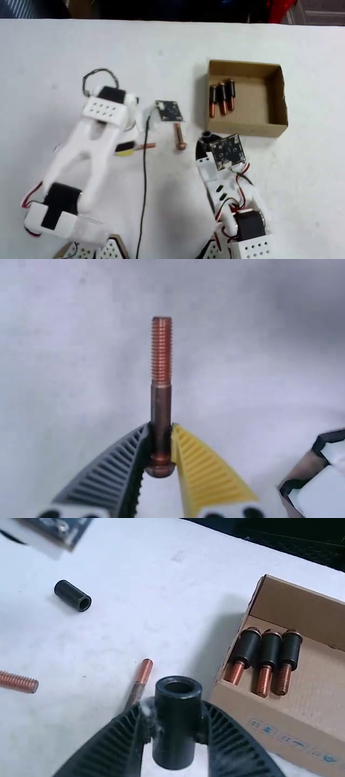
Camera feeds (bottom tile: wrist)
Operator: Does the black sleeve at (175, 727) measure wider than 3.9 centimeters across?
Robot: nope
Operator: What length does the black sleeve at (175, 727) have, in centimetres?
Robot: roughly 4.1 centimeters
